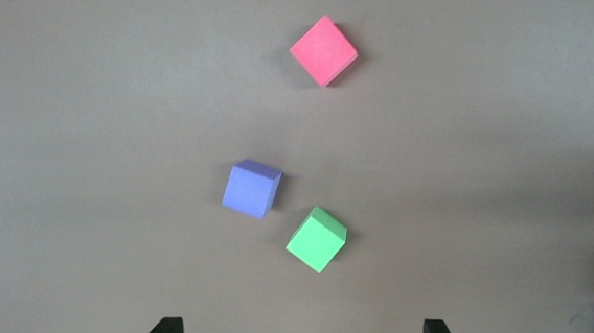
The pink block at pixel (323, 50) has a width of 6 centimetres.
A gripper closing on the green block at pixel (319, 238) needs an opening of about 6 centimetres.
The width of the blue block at pixel (254, 181) is 7 centimetres.
